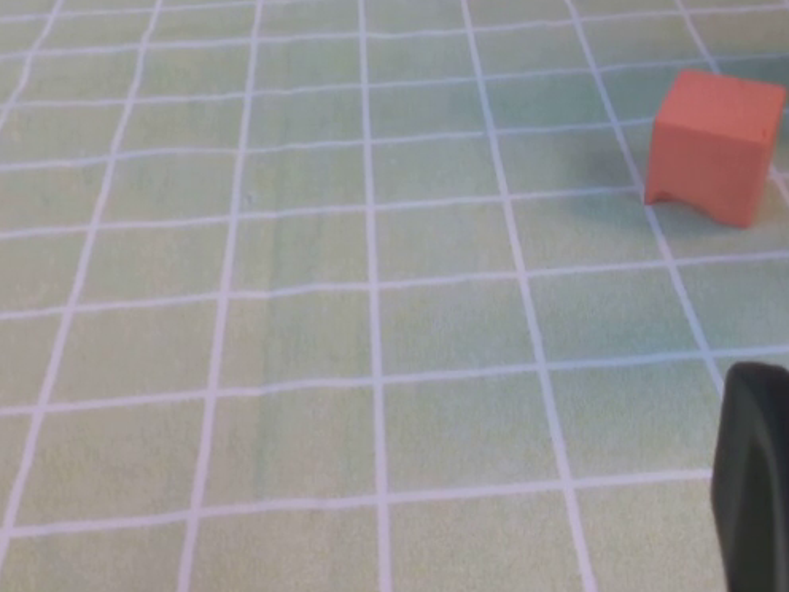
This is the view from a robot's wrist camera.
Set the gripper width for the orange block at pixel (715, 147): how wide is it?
I'd put it at 3.7 centimeters.
